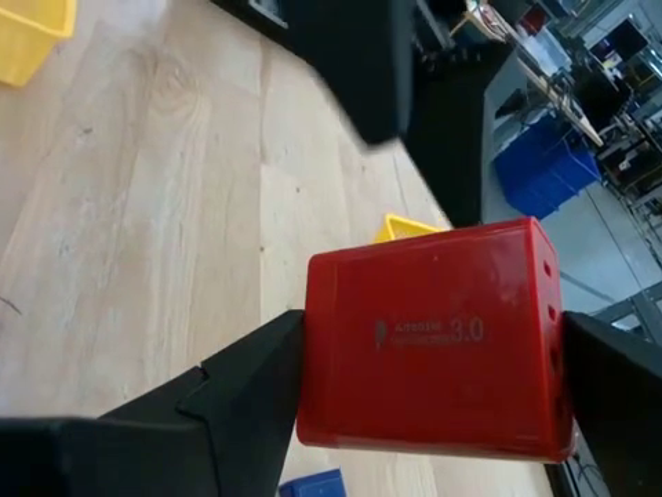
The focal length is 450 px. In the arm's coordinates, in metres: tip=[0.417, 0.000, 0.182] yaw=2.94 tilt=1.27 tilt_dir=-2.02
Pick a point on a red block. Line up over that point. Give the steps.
Red block: at (433, 367)
Spot straight below the gripper: (429, 326)
Error right in the image: about -0.008 m
Error up in the image: about -0.019 m
Image right, in the arm's axes = (cos(yaw), sin(yaw)) = (cos(2.94), sin(2.94)) = (-0.980, 0.200)
Image up, in the arm's axes = (-sin(yaw), cos(yaw)) = (-0.200, -0.980)
Move = error right * image right + error up * image up = -0.008 * (-0.980, 0.200) + (-0.019) * (-0.200, -0.980) = (0.012, 0.017) m
New position = tip + move = (0.417, 0.000) + (0.012, 0.017) = (0.429, 0.017) m
Distance to move = sqrt(0.012^2 + 0.017^2) = 0.021 m
Lined up already (within 0.02 m)? 0.021 >= 0.02, so no
